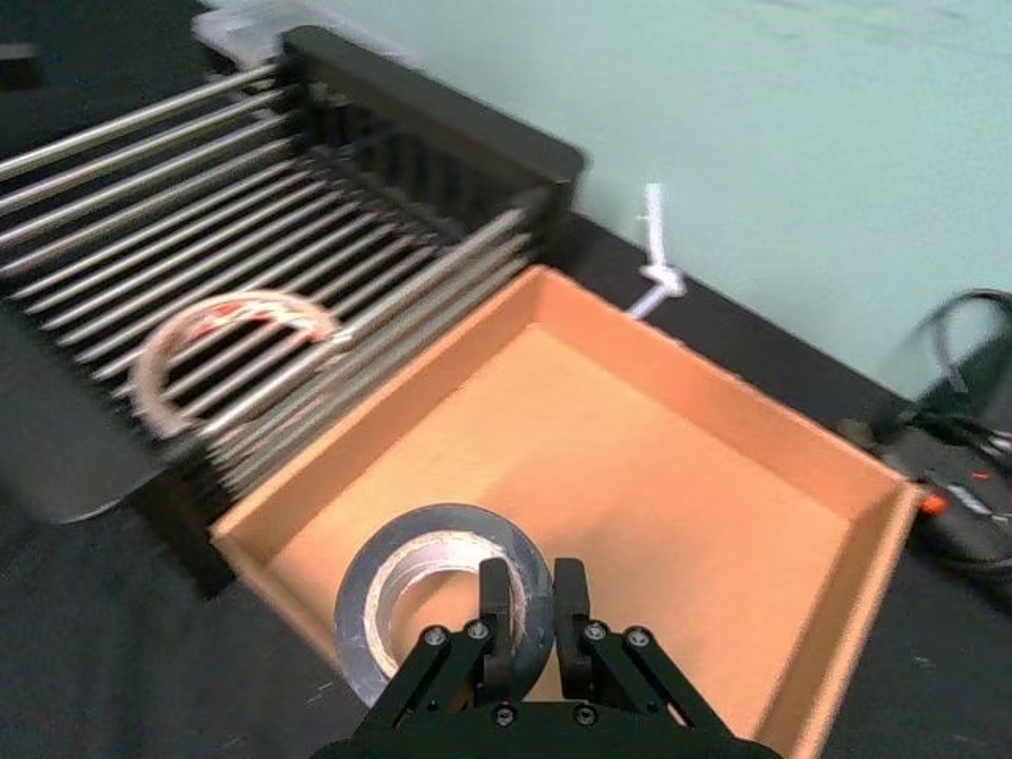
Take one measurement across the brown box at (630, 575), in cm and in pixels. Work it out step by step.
True size ≈ 20.3 cm
Endpoints: (351, 414), (840, 696)
Size in pixels = √((840 - 351)² + (696 - 414)²) = 564 px
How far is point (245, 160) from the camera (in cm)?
39.1
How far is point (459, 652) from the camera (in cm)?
14.9
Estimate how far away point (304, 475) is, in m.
0.245
